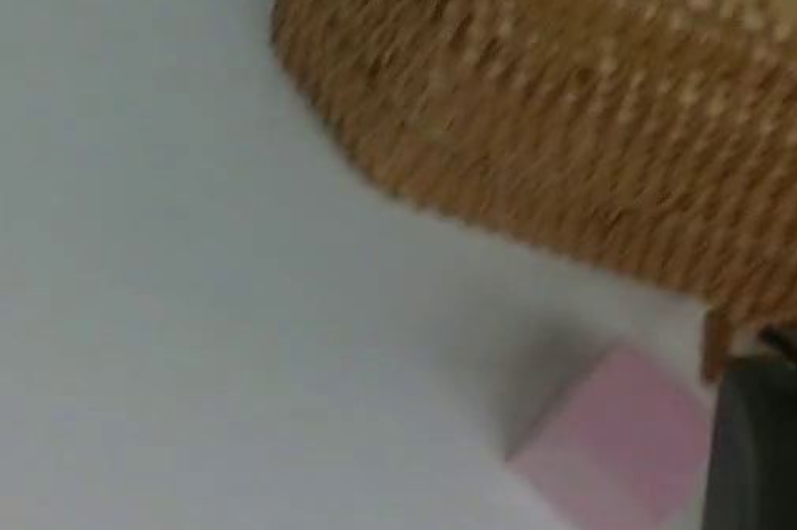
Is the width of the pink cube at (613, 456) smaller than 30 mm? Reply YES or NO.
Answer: NO.
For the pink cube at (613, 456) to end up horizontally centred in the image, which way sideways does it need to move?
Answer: left
